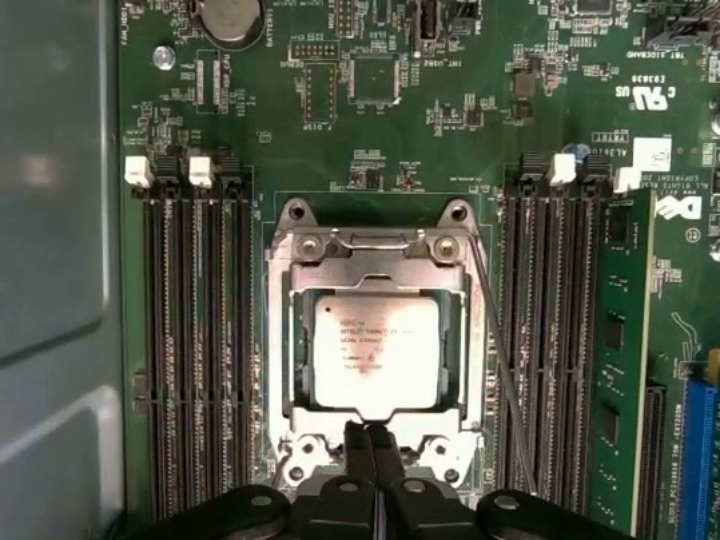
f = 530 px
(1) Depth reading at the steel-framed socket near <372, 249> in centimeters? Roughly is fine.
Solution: 18
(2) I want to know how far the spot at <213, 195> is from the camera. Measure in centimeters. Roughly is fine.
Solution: 18
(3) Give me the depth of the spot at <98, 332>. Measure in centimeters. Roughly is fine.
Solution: 17
